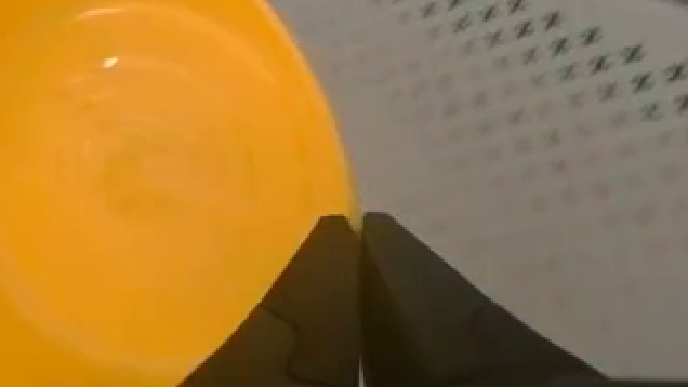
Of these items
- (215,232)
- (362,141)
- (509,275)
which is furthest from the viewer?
(362,141)

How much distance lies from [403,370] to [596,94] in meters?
0.21

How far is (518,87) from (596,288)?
7.9cm

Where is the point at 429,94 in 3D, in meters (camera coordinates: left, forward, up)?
(-0.034, 0.288, 0.041)

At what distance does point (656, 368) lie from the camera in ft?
0.78

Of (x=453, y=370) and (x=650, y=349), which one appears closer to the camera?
(x=453, y=370)

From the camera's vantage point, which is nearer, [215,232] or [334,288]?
[334,288]

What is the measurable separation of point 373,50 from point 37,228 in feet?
0.60

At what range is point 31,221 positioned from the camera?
0.15 metres

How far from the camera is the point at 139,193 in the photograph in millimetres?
150

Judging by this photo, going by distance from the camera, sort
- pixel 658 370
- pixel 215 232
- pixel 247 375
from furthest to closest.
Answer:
pixel 658 370
pixel 215 232
pixel 247 375

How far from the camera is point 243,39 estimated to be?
0.13 meters

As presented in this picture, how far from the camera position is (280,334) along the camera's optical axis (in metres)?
0.07

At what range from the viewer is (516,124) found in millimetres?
271

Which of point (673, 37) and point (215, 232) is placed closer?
point (215, 232)

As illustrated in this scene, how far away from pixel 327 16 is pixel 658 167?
0.495 feet

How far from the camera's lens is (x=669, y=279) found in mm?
241

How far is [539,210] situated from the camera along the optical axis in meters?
0.26

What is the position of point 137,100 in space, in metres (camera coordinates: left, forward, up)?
(0.044, 0.145, 0.020)

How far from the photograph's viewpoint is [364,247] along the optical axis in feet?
0.31

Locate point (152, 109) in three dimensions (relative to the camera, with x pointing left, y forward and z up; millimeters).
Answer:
(41, 145, 18)

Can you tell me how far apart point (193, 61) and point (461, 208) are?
0.518 ft

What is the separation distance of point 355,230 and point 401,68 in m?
0.20
